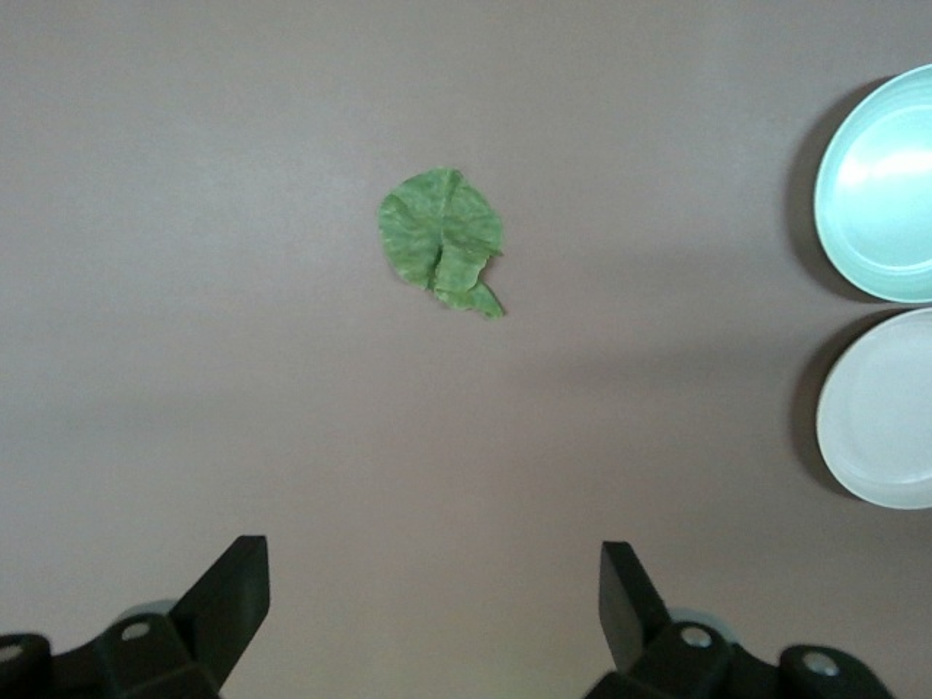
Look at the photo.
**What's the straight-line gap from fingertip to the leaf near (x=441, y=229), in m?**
0.392 meters

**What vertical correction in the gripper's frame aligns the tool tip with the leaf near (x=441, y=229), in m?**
0.146 meters up

